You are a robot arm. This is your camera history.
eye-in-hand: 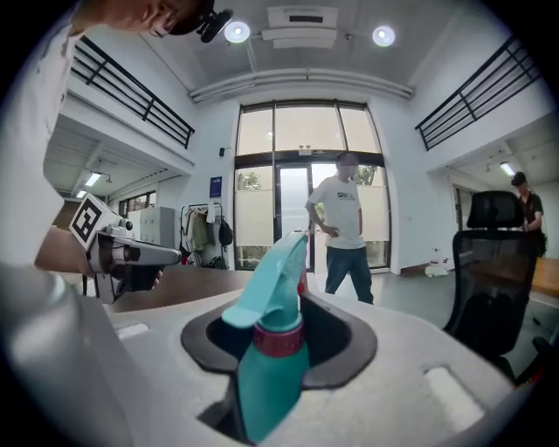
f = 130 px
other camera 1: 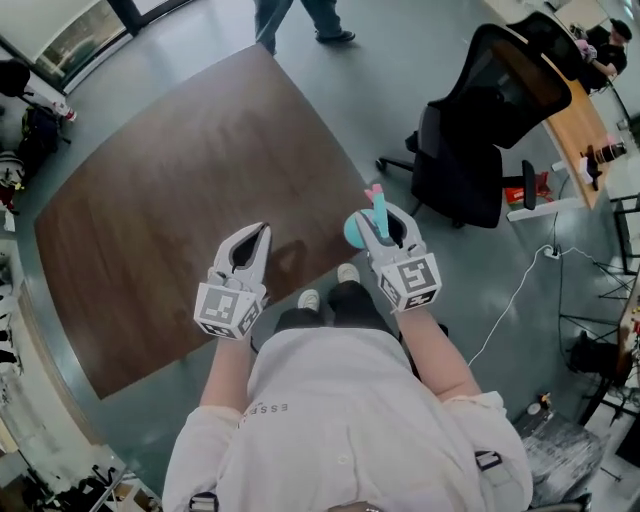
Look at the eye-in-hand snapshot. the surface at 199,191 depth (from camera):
2.55 m
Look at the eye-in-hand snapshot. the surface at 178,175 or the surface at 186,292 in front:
the surface at 186,292
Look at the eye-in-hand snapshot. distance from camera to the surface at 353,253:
1.14 m
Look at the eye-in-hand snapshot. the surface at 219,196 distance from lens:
2.50 m
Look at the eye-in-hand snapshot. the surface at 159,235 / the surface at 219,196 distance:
1.57 m
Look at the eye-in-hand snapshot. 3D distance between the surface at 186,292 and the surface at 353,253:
1.29 m
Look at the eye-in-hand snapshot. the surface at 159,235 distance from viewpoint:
2.21 m
